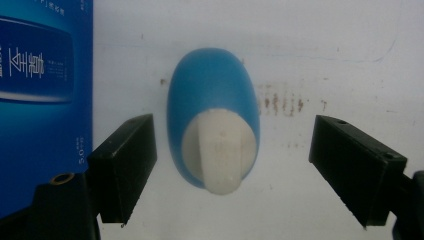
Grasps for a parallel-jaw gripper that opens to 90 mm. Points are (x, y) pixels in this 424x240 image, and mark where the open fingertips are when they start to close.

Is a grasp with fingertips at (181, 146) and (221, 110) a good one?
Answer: No

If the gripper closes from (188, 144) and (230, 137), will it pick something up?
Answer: No

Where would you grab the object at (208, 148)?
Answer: [[148, 124], [265, 114]]

